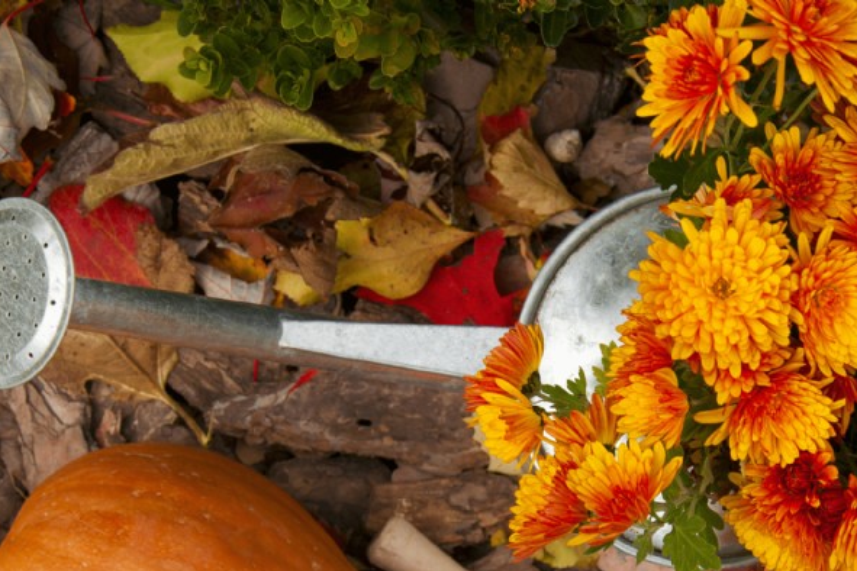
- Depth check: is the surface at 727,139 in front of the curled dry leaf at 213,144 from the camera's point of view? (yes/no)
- Yes
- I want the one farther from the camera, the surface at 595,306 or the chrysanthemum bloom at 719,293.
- The surface at 595,306.
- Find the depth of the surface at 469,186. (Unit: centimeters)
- I'd estimate 71 centimeters.
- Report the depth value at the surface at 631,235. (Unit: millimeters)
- Approximately 628 millimeters.
